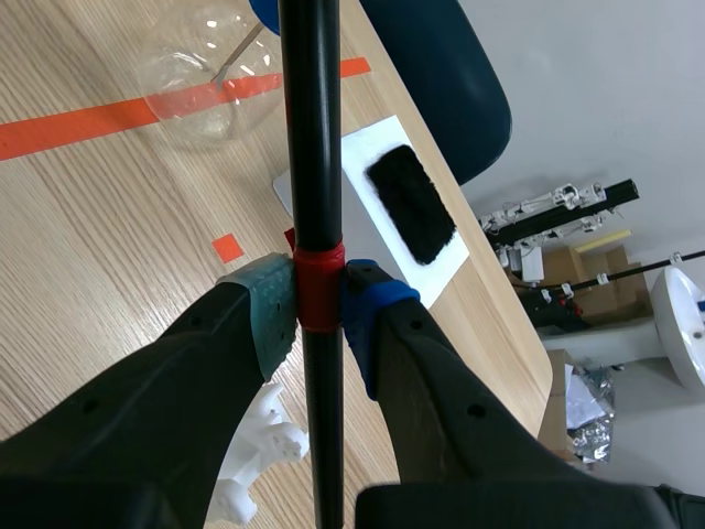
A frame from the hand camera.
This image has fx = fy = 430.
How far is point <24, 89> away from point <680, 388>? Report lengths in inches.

About 100.7 inches.

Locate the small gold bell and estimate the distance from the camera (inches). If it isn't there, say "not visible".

not visible

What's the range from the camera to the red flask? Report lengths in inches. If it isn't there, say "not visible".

not visible

